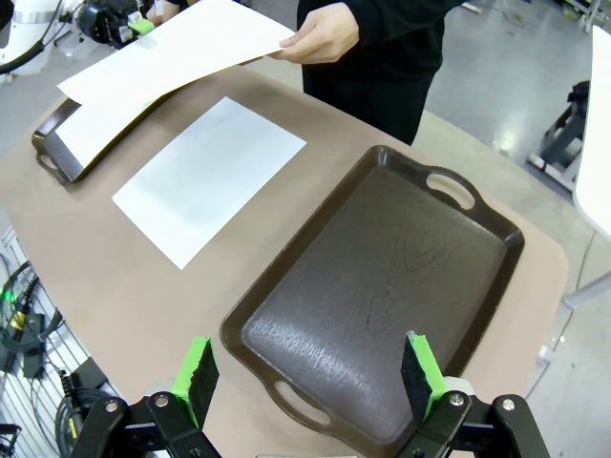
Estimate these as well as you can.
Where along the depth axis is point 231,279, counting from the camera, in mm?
439 millimetres
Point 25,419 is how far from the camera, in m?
0.442 metres
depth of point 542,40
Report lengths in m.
1.735 metres
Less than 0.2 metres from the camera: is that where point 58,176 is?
no
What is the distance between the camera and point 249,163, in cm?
51.1 centimetres
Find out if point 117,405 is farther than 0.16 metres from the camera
no
